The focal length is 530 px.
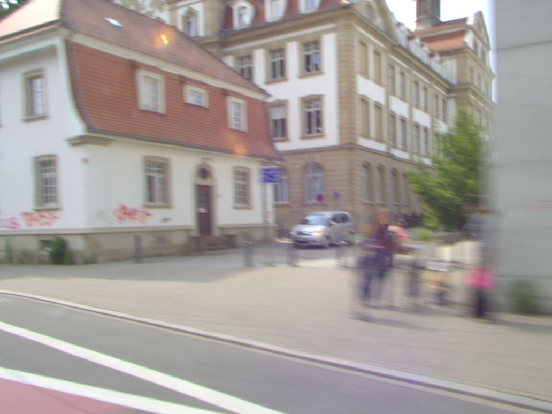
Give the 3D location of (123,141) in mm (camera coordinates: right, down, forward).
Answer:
(-5623, -2336, 20252)

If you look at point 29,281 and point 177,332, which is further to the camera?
point 29,281

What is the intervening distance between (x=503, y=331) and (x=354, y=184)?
100ft

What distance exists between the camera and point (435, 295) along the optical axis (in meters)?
8.57

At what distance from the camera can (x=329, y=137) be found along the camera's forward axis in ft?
124

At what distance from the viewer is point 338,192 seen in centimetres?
3505

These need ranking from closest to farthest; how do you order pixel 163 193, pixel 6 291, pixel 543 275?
1. pixel 543 275
2. pixel 6 291
3. pixel 163 193

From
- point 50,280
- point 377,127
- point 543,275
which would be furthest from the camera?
point 377,127

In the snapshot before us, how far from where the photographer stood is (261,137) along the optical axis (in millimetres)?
27762

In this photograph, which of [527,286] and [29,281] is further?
[29,281]

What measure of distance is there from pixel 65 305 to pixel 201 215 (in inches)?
514

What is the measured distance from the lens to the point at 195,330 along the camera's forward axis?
316 inches

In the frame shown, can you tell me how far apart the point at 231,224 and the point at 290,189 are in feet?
49.1

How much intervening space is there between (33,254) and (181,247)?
5.44m

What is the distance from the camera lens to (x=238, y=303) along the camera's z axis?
976cm

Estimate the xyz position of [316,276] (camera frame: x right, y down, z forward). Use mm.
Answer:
(979, 1576, 12302)

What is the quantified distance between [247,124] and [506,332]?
21.7 m

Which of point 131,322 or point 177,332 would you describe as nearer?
point 177,332

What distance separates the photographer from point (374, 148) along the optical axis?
3931 cm

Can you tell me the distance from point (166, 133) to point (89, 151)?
3.56 metres

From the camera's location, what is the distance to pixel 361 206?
3748 cm

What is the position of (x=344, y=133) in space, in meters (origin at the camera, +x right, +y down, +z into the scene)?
(4.89, -4.95, 36.91)

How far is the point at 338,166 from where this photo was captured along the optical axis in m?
37.2
